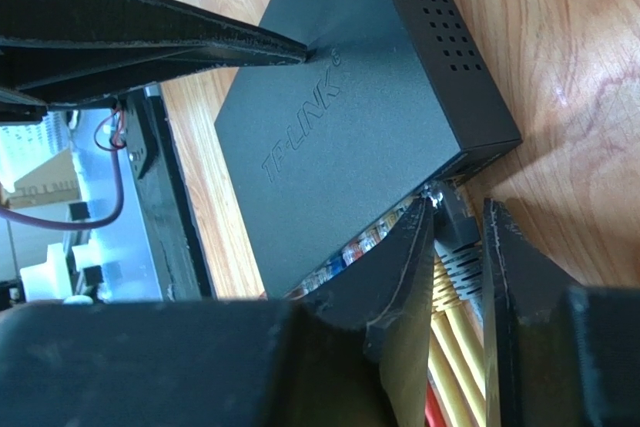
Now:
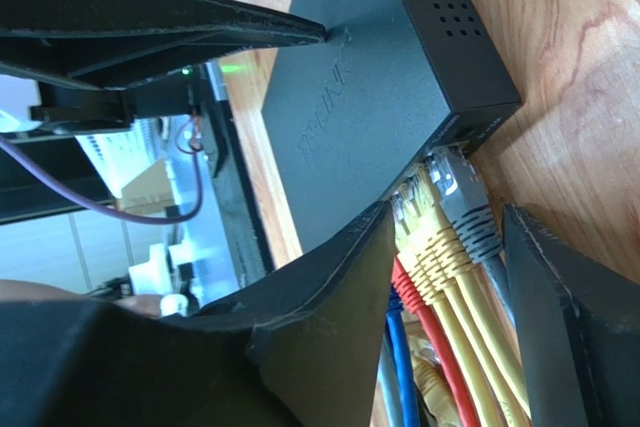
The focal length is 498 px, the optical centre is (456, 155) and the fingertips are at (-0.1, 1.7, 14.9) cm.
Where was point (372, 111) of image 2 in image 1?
[361, 139]
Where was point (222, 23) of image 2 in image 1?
[208, 39]
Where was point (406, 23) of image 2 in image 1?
[410, 55]
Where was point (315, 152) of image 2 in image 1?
[284, 174]
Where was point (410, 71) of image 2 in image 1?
[411, 103]
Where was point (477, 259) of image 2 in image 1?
[464, 296]
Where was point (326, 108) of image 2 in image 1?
[301, 129]
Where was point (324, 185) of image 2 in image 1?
[294, 208]
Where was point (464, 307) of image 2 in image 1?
[452, 342]
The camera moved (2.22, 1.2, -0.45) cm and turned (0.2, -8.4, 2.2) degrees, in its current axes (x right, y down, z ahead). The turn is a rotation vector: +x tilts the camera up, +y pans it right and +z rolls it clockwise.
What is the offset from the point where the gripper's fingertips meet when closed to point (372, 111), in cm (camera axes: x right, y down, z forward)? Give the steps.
Match in image 1: (361, 139)
Lens distortion: small
With the camera's turn undone = (361, 139) rotated by (-0.2, 8.4, -2.2) degrees = (435, 143)
Parallax in x = 435 - 372 = 63 px
Pixels from centre = 435 - 456 = -21 px
Depth = (focal length * move right - pixels from centre * move ahead) / parallax = (498 * 2.22 - (-21) * (-0.45)) / 63 = (1105.56 - 9.45) / 63 = 1096.11 / 63 = 17.4 cm
Right of the camera = (x - centre x) * depth / focal length = (372 - 456) * 17.4 / 498 = -2.9 cm
Down from the camera = (y - centre y) * depth / focal length = (111 - 155) * 17.4 / 498 = -1.5 cm
From the fingertips = (right, down, depth) - fingertips = (-2.9, -1.5, 17.4) - (-0.1, 1.7, 14.9) = (-2.8, -3.2, 2.5) cm
Between the fingers? no
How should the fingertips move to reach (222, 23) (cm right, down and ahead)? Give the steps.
Match in image 1: (208, 39)
Lens distortion: small
With the camera's turn undone = (208, 39) rotated by (-0.2, 8.4, -2.2) degrees = (290, 55)
Parallax in x = 290 - 222 = 68 px
Pixels from centre = 290 - 456 = -166 px
Depth = (focal length * move right - pixels from centre * move ahead) / parallax = (498 * 2.22 - (-166) * (-0.45)) / 68 = (1105.56 - 74.7) / 68 = 1030.86 / 68 = 15.2 cm
Right of the camera = (x - centre x) * depth / focal length = (222 - 456) * 15.2 / 498 = -7.1 cm
Down from the camera = (y - centre y) * depth / focal length = (23 - 155) * 15.2 / 498 = -4.0 cm
From the fingertips = (right, down, depth) - fingertips = (-7.1, -4.0, 15.2) - (-0.1, 1.7, 14.9) = (-7.0, -5.7, 0.3) cm
Between the fingers? no
